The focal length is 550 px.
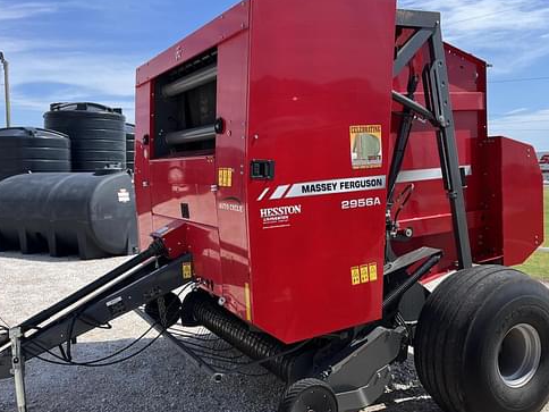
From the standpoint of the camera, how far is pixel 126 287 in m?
3.58

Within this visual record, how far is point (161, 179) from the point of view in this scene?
168 inches

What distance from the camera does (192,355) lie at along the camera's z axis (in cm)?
362

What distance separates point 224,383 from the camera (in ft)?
14.7

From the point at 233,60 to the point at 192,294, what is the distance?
2.35 m

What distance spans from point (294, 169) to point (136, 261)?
1545 mm

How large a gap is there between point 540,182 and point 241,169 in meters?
3.05

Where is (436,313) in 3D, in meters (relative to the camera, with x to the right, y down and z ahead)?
(1.04, 0.69, 3.55)

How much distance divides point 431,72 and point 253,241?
195cm

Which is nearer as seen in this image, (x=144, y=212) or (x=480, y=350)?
(x=480, y=350)

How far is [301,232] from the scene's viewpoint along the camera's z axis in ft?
10.1

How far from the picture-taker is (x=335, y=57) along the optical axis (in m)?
3.12

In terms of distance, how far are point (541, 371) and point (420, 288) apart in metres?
0.96

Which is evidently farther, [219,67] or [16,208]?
[16,208]

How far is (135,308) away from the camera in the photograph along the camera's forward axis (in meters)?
3.64

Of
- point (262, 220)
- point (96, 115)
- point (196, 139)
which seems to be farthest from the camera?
point (96, 115)

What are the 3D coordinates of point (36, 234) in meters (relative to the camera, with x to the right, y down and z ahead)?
(-4.71, 0.56, 10.71)

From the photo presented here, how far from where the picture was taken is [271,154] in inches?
116

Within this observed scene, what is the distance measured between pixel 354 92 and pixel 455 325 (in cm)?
157

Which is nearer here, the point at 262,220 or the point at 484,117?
the point at 262,220

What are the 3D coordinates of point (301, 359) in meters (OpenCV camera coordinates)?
(0.17, 0.97, 3.47)

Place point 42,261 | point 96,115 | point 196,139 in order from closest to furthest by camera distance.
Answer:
1. point 196,139
2. point 42,261
3. point 96,115

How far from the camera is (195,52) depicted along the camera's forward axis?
3601 millimetres
